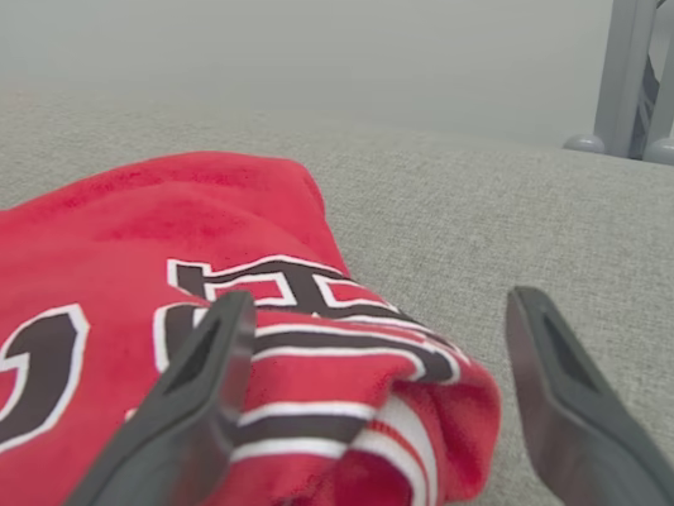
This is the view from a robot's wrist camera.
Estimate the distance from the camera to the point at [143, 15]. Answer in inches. 28.6 inches.
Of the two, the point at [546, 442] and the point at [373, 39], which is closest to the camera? The point at [546, 442].
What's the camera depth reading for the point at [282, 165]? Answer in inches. 7.9 inches.
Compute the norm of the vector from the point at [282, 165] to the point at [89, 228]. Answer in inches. 2.4 inches.
